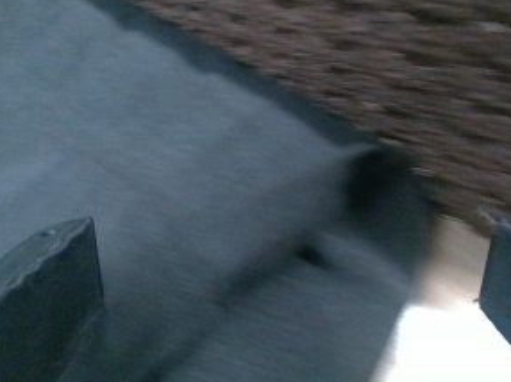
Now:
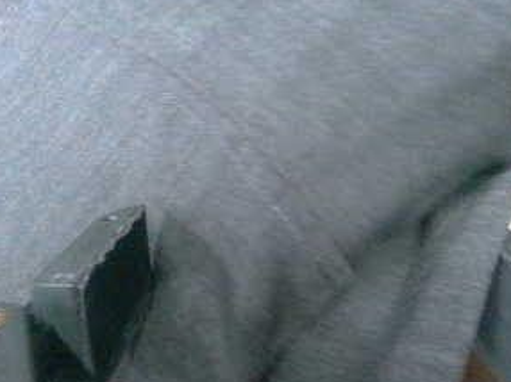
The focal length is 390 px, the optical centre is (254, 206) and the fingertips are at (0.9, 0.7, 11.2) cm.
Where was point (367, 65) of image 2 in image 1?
[237, 166]
